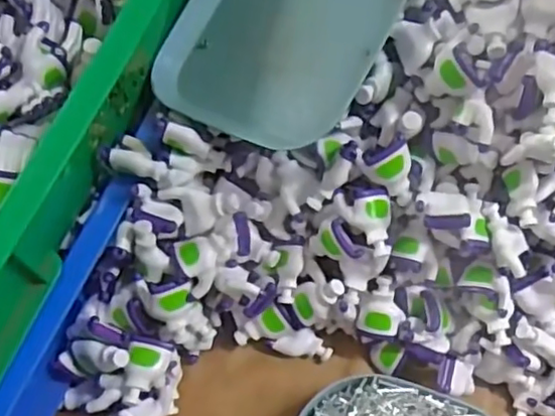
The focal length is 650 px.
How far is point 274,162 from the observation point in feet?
1.31

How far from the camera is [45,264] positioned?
374mm

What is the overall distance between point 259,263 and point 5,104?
0.536 ft

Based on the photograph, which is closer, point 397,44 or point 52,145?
point 52,145

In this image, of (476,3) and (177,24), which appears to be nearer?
(476,3)

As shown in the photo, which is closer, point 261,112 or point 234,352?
point 261,112

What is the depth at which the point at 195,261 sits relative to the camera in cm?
37.7

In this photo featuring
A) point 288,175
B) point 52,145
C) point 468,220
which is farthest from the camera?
point 288,175

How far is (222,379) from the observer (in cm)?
41.7

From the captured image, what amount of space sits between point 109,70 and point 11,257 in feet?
0.34

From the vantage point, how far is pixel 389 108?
0.38 m

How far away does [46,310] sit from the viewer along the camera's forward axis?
36.6cm

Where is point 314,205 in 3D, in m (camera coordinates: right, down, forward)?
(0.022, -0.001, 0.381)

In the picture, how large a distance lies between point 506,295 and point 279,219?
0.475 feet

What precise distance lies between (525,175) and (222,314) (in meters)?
0.21

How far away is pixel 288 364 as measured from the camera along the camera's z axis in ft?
1.38

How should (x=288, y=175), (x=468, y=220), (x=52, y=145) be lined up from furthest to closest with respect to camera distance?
(x=288, y=175), (x=468, y=220), (x=52, y=145)

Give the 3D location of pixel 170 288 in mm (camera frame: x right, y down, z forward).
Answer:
(-61, 47, 382)

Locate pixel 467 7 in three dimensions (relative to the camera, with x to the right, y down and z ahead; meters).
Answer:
(0.108, -0.113, 0.364)

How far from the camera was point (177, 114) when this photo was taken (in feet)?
1.32

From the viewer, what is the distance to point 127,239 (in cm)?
38.6

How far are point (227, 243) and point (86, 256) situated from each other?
0.259 feet

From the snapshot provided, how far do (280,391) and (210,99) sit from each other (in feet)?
0.62
